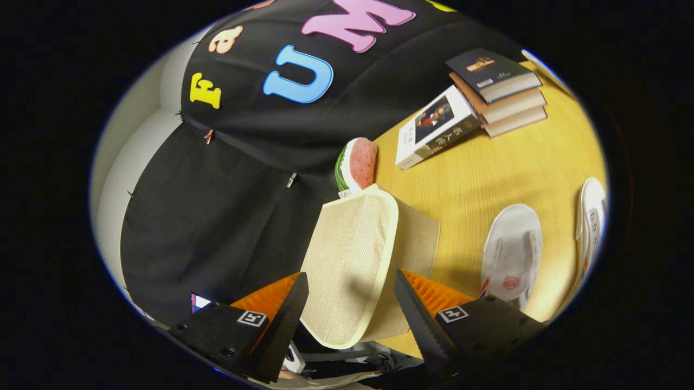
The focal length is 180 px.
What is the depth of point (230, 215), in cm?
87.9
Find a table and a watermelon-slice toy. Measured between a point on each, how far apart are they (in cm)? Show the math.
Table: at (476, 173), depth ~ 28.0 cm
Watermelon-slice toy: at (359, 162), depth ~ 57.8 cm
Gap across the image ~ 23.4 cm
Depth gap = 57.8 - 28.0 = 29.8 cm
Straight-line distance = sqrt(gap across the image**2 + depth gap**2) = sqrt(23.4**2 + 29.8**2) = 37.9 cm
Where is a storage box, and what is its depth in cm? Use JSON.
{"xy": [419, 238], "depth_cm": 25.2}
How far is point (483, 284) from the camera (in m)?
0.179
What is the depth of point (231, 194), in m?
0.912
